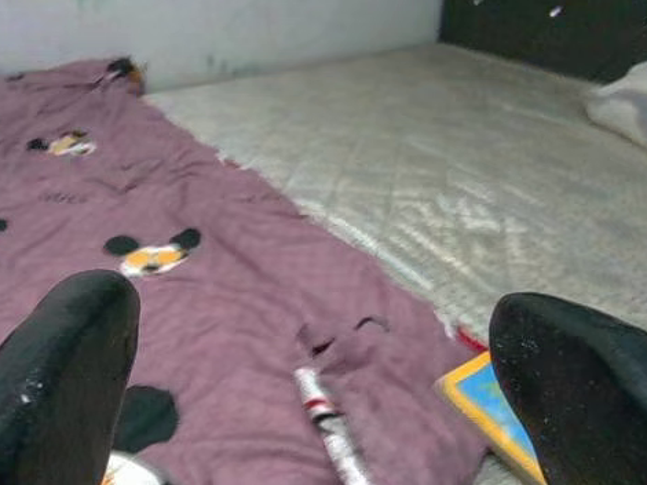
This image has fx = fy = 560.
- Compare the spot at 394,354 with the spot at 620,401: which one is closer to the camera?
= spot at 620,401
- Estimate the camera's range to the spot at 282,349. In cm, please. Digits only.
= 61.6
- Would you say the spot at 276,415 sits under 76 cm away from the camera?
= Yes.
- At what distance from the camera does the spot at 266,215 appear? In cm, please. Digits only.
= 89.5
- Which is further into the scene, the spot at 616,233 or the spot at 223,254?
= spot at 616,233
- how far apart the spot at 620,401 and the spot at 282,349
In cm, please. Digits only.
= 56.2
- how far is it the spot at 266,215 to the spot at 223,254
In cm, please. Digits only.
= 12.6
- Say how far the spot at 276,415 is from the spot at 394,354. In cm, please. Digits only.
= 13.8
